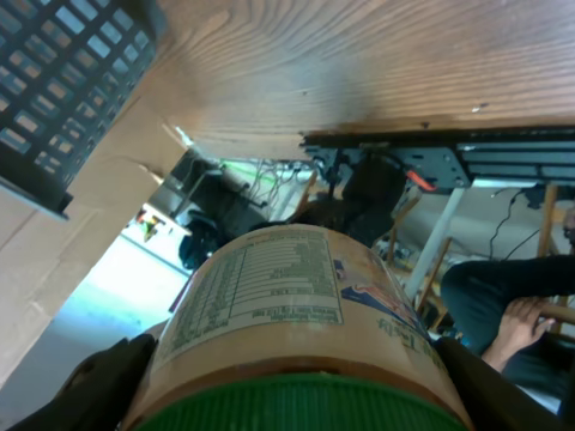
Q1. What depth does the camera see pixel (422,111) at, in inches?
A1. 15.4

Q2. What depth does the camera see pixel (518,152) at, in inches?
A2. 13.7

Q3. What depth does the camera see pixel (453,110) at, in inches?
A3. 14.4

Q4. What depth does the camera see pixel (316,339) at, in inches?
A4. 2.7

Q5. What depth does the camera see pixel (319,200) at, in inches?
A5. 17.0

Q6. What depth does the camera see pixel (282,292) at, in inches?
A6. 3.1

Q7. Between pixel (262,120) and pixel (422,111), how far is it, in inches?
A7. 11.0

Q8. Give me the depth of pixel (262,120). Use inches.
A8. 23.9

